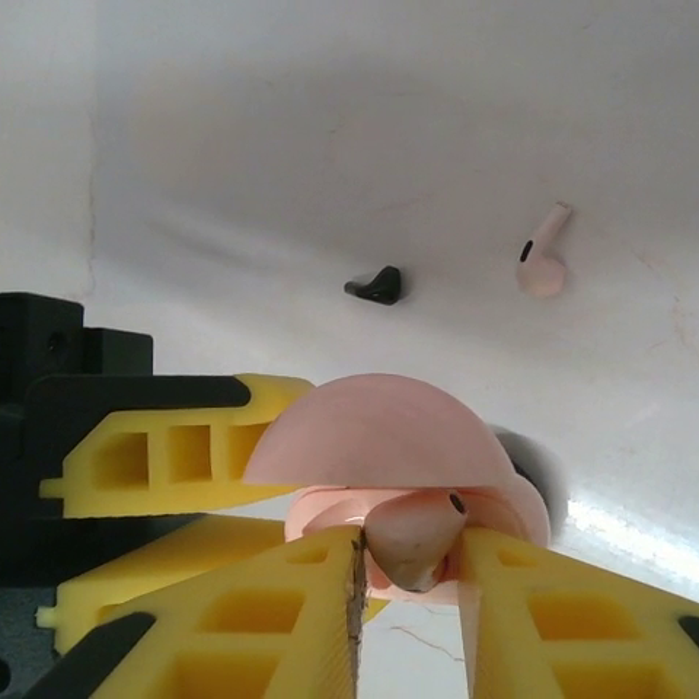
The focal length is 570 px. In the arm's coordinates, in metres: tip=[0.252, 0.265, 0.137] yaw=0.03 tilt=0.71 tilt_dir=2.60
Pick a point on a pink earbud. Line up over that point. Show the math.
Pink earbud: pixel (412, 543)
Where the gripper would land: (414, 554)
Gap right in the picture ≈ 0.005 m
Gap up in the picture ≈ 0.006 m
Picture right, in the arm's axes = (cos(yaw), sin(yaw)) = (cos(0.03), sin(0.03)) = (1.000, 0.030)
Picture up, in the arm's axes = (-sin(yaw), cos(yaw)) = (-0.030, 1.000)
Move = gap right × picture right + gap up × picture up = 0.005 × (1.000, 0.030) + 0.006 × (-0.030, 1.000) = (0.005, 0.006) m
Target = tip + move = (0.252, 0.265) + (0.005, 0.006) = (0.257, 0.271) m
Distance to move = √(0.005² + 0.006²) = 0.008 m
Lined up before moving (within 0.02 m)? 0.008 < 0.02, so yes
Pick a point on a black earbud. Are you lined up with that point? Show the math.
Black earbud: pixel (376, 286)
Where the gripper would land: (414, 554)
Gap right in the picture ≈ -0.101 m
Gap up in the picture ≈ 0.045 m
Picture right, in the arm's axes = (cos(yaw), sin(yaw)) = (cos(0.03), sin(0.03)) = (1.000, 0.030)
Picture up, in the arm's axes = (-sin(yaw), cos(yaw)) = (-0.030, 1.000)
Move = gap right × picture right + gap up × picture up = -0.101 × (1.000, 0.030) + 0.045 × (-0.030, 1.000) = (-0.102, 0.042) m
Target = tip + move = (0.252, 0.265) + (-0.102, 0.042) = (0.150, 0.307) m
Distance to move = √((-0.102)² + 0.042²) = 0.110 m
Lined up (within 0.02 m)? 0.110 ≥ 0.02, so no
